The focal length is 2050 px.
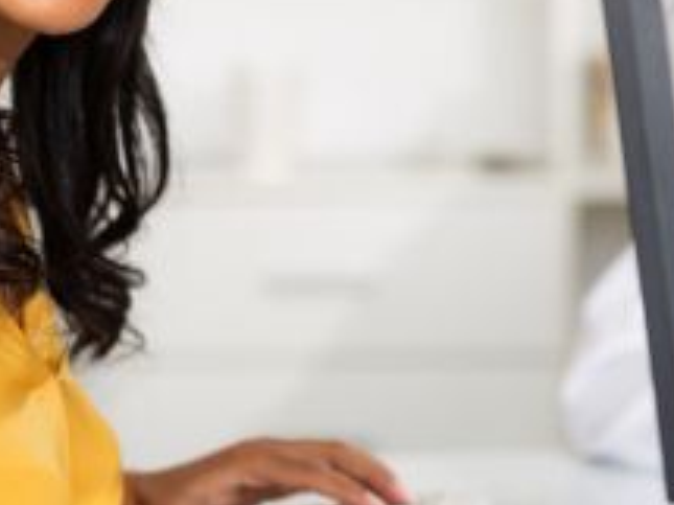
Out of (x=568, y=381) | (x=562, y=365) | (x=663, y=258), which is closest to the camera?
(x=663, y=258)

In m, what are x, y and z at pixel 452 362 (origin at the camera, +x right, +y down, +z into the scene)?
(0.17, 0.16, 2.94)

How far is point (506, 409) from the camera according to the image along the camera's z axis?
2940 millimetres

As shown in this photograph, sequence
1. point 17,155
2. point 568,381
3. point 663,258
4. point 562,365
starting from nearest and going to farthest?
point 663,258 < point 17,155 < point 568,381 < point 562,365

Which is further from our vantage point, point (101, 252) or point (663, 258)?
point (101, 252)

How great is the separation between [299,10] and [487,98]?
326 mm

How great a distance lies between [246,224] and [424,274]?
26 centimetres

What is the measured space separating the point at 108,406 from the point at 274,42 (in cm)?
66

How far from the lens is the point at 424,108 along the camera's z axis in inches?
127

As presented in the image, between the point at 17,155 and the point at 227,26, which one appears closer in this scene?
the point at 17,155

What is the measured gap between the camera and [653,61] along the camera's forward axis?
787 mm

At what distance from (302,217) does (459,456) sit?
4.01 feet

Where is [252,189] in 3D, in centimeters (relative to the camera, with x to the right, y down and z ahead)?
(-12, -9, 291)

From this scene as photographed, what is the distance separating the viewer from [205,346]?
9.63ft

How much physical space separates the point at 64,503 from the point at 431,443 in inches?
70.8

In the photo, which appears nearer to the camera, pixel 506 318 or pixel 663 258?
pixel 663 258

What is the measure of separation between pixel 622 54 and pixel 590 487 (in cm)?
82

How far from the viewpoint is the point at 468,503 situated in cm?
134

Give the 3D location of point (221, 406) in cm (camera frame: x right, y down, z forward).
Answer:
(-16, 22, 294)

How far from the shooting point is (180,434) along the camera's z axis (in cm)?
293

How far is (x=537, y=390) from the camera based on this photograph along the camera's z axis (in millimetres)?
2921

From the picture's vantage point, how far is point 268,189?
291cm

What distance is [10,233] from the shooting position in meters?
1.24
